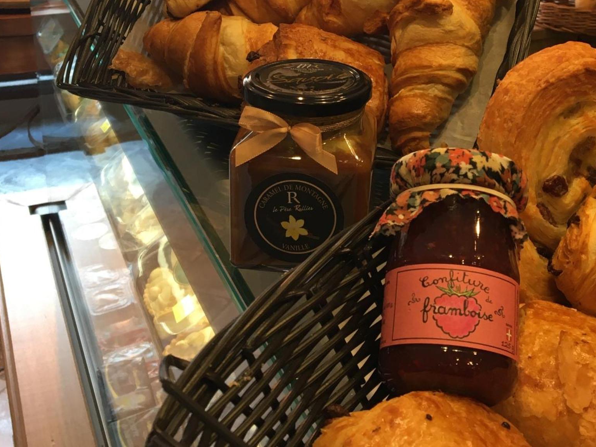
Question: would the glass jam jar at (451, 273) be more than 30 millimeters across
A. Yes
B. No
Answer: A

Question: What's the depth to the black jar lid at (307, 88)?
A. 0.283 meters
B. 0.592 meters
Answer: B

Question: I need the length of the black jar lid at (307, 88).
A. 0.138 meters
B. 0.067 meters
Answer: B

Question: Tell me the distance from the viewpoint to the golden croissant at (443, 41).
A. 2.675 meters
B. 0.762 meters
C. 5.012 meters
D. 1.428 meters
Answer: B

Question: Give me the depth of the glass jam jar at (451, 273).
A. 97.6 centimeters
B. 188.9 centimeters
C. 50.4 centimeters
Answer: C

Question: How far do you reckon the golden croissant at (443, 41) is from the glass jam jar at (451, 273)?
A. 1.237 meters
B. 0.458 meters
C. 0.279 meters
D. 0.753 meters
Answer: C

